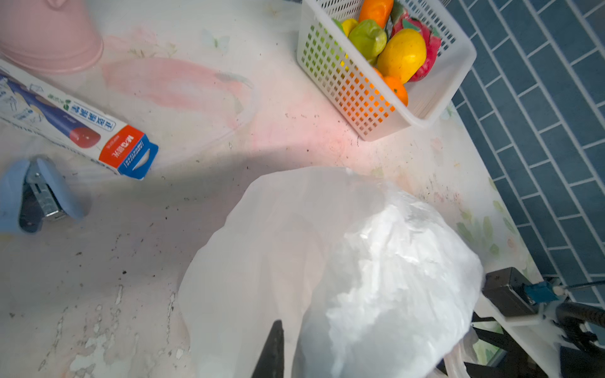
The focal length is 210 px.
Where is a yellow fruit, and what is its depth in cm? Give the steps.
Location: (402, 57)
Opposite edges: (388, 41), (417, 69)
Size in pixels = √((417 - 388)² + (69 - 41)²) = 40 px
True size ≈ 6.7 cm
Distance = focal length × true size / size in pixels = 210 × 6.7 / 40 = 35.2 cm
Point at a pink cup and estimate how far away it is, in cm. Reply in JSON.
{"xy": [51, 40], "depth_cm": 20.7}
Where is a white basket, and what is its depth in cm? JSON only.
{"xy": [331, 59], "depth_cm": 31.9}
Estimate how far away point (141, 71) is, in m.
0.27
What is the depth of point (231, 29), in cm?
34.9
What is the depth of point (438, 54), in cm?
44.4
